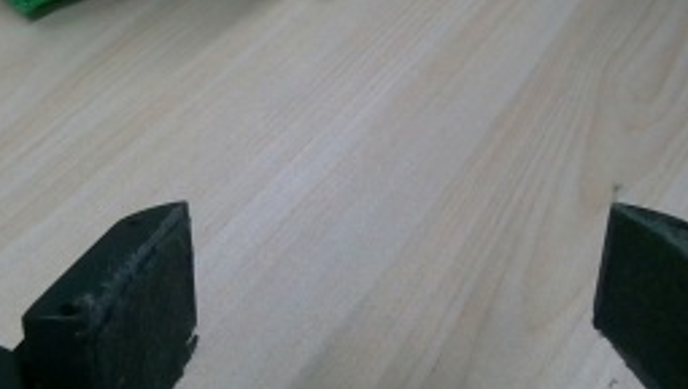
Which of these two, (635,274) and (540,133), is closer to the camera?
(635,274)

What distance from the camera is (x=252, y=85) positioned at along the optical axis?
187 millimetres

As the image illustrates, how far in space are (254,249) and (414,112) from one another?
6.8 centimetres

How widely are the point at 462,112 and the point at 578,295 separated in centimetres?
6.7

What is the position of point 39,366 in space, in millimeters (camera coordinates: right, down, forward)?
(-35, 20, 67)

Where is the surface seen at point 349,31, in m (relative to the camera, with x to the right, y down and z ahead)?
(0.002, -0.057, 0.204)

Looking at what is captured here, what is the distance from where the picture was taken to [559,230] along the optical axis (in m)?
0.163

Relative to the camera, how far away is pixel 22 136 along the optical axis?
0.170 metres

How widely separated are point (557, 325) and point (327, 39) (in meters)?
0.118

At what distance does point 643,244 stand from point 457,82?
11.8 centimetres

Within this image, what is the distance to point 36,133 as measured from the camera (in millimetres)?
171

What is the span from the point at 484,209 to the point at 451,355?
0.044m

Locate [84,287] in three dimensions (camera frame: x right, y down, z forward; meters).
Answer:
(-0.032, 0.011, 0.071)

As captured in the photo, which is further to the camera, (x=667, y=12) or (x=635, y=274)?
(x=667, y=12)

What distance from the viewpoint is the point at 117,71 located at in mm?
187

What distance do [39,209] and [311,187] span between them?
7.4 cm

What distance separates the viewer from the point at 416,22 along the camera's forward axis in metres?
0.208

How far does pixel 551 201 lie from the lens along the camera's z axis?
0.552ft

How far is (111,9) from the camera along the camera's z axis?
0.203m

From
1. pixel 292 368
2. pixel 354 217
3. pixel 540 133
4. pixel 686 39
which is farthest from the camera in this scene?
pixel 686 39

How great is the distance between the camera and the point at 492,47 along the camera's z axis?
20.3cm

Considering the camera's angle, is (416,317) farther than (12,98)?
No

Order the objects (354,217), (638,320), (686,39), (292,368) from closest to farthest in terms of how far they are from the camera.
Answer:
(638,320) → (292,368) → (354,217) → (686,39)
